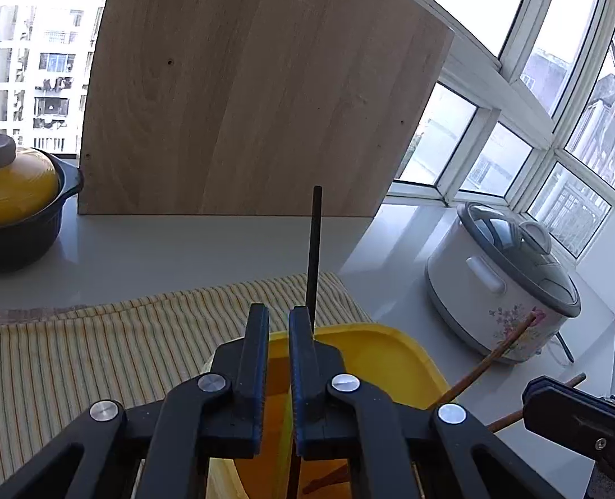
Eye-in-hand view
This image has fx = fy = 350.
Is it the yellow container at column 388, row 356 or the floral rice cooker at column 506, row 289 that's farther from the camera? floral rice cooker
From this vantage point, how far off is the wooden board at column 253, row 70? (Unit: inches) Just the number. 15.1
So how far away from us is the spot at column 475, row 113 in this picture? (Unit: inches) Just the number. 34.2
Which is the far one, the worktop at column 164, row 250 or the spot at column 118, row 42? worktop at column 164, row 250
How far away does the spot at column 244, row 193 sit from the point where this was shot? (Unit: inches) Just the number. 19.7
